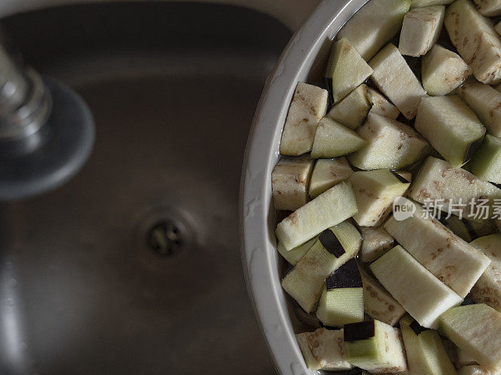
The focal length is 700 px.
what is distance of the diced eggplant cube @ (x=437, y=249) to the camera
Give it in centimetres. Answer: 31 centimetres
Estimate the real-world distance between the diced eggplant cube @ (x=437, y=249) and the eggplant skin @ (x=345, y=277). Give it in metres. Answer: 0.04 metres
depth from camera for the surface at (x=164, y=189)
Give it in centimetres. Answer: 44 centimetres
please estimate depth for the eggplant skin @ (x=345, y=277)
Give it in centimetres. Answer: 31 centimetres
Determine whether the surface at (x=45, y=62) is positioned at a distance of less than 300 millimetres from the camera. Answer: no
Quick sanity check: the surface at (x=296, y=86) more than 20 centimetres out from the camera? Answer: yes
